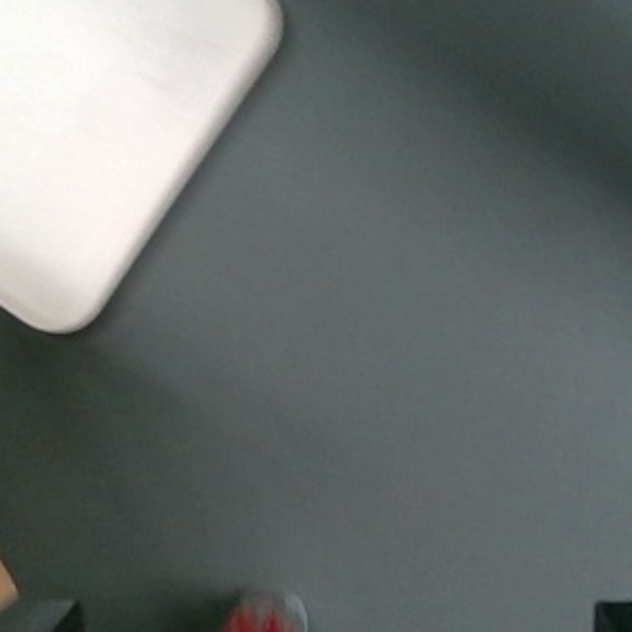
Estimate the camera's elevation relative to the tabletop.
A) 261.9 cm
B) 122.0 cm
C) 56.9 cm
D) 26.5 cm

C) 56.9 cm

